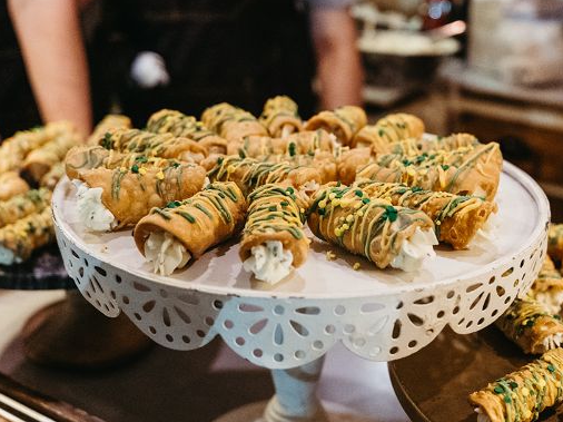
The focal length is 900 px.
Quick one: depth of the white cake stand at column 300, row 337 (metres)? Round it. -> The distance from the camera to the white cake stand at column 300, row 337 comes out to 0.51 m.
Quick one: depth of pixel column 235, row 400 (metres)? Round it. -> The distance from the camera to pixel column 235, row 400 comes out to 0.76 m.
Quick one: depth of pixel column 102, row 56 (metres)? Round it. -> The distance from the camera to pixel column 102, row 56 comes out to 1.18 m.
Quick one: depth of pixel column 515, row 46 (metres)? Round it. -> The distance from the camera to pixel column 515, row 46 comes out to 1.65 m.
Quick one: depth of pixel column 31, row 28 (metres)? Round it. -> The distance from the camera to pixel column 31, row 28 comes out to 1.06 m.
